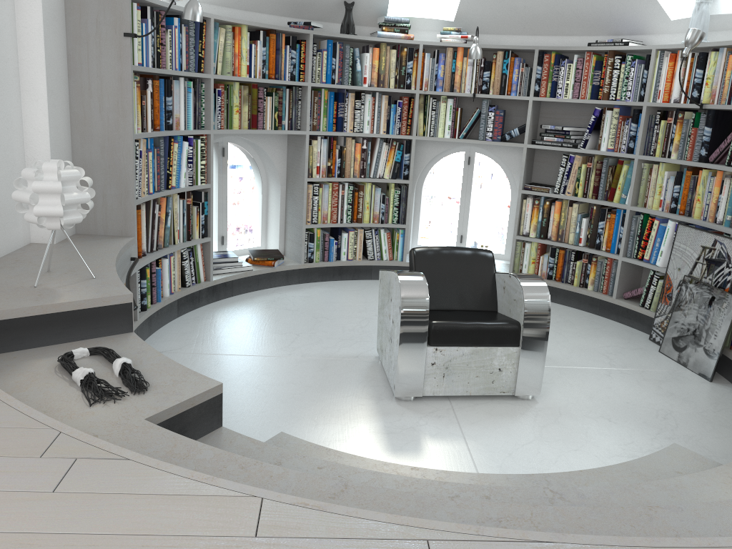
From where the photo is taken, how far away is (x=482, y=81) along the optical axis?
5.28 metres

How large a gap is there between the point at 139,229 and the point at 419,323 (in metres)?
1.86

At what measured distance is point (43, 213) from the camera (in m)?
2.61

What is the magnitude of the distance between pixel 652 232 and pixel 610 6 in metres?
1.72

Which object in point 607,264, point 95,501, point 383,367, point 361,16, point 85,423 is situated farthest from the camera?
point 361,16

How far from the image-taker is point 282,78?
4.94 metres

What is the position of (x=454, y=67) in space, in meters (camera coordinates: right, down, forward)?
(0.74, -1.57, 5.29)

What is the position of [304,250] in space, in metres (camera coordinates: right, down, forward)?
(-0.52, -0.04, 5.35)

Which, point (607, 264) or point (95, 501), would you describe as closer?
point (95, 501)

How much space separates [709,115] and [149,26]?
142 inches

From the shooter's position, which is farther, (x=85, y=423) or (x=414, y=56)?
(x=414, y=56)

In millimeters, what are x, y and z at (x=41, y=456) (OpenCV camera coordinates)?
(-758, 470, 1481)

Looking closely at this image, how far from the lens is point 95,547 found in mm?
1199

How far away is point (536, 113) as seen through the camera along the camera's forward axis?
5.32 m

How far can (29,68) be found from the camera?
321 cm

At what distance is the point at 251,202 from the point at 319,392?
912 inches

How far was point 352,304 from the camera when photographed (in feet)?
16.2

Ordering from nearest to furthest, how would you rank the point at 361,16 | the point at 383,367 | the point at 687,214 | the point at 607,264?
the point at 383,367 < the point at 687,214 < the point at 607,264 < the point at 361,16

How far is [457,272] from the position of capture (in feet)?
12.4

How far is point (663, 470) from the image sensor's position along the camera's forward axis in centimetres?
255

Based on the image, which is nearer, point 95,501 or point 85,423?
point 95,501

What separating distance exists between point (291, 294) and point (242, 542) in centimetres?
387

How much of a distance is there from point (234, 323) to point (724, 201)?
335 cm
